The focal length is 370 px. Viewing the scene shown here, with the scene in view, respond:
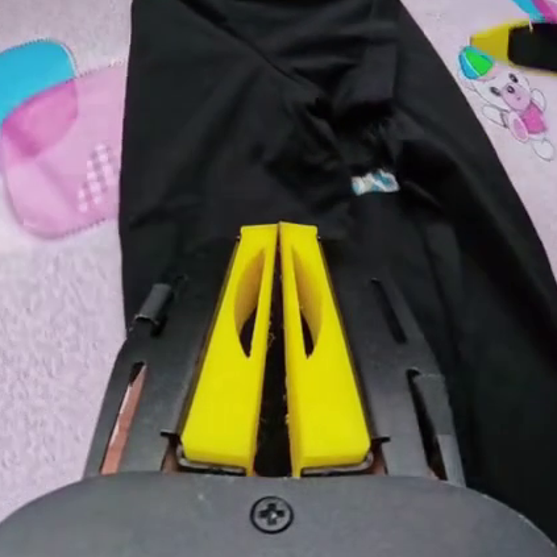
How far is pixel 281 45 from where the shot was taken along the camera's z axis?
0.847 ft

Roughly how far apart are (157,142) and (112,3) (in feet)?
0.59

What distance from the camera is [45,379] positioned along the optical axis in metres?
0.19

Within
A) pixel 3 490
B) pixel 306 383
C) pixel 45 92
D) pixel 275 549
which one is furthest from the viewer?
pixel 45 92

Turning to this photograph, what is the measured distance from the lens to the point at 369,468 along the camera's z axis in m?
0.07

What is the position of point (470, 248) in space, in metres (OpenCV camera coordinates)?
(0.137, -0.019, 0.243)

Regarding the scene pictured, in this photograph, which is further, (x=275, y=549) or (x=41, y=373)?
(x=41, y=373)

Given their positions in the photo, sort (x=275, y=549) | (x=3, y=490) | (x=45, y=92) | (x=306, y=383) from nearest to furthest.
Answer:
1. (x=275, y=549)
2. (x=306, y=383)
3. (x=3, y=490)
4. (x=45, y=92)

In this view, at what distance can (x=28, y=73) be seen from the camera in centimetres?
22.8

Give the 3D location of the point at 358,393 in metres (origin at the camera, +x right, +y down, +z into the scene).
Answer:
(0.017, 0.024, 0.076)

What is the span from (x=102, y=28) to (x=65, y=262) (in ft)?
0.70

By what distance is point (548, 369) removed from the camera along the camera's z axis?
23.6 centimetres

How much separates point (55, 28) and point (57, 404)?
30.9 centimetres

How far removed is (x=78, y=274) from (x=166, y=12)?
0.23 meters

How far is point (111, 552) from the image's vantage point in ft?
0.14

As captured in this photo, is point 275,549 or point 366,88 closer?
point 275,549

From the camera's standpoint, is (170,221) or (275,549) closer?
(275,549)

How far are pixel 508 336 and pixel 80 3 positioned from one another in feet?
1.51

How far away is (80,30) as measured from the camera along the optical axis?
0.24 metres

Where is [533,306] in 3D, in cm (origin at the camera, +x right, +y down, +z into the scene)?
(18.9, 2.5, 23.8)

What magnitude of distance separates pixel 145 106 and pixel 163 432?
23.3 cm

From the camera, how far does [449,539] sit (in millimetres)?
47

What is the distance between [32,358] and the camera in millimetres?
187
